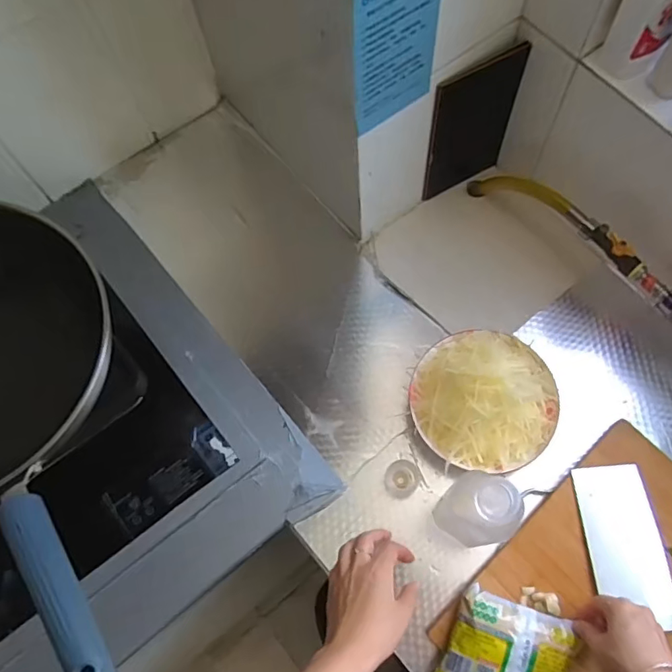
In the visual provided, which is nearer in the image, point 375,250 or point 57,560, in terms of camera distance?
point 57,560

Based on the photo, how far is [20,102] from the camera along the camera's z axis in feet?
2.37

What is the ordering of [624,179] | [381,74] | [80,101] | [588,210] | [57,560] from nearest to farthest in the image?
1. [57,560]
2. [381,74]
3. [624,179]
4. [588,210]
5. [80,101]

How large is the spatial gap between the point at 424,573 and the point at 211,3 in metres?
0.76

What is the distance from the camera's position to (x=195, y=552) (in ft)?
1.98

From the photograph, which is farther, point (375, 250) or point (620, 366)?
point (375, 250)

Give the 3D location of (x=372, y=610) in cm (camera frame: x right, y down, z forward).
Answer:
(3.2, 23.5, 42.0)

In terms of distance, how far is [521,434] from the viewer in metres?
0.59

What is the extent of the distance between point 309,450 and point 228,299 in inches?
13.08

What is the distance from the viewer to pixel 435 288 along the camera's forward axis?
753 millimetres

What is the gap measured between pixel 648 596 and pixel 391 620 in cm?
32.1

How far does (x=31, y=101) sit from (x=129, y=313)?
275 mm

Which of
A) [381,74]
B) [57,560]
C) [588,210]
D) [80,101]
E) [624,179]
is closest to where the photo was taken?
[57,560]

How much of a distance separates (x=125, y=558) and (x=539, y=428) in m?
0.50

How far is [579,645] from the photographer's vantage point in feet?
1.58

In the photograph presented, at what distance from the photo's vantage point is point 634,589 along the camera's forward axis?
51.7 centimetres

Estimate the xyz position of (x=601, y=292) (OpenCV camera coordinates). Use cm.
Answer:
(37.1, -6.0, 70.0)

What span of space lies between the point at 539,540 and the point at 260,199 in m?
0.66

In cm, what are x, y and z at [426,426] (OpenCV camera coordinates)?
(11.1, 11.1, 61.0)

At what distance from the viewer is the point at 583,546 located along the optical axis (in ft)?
1.80

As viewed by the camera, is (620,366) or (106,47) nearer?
(620,366)

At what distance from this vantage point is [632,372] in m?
0.65

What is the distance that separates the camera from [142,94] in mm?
803
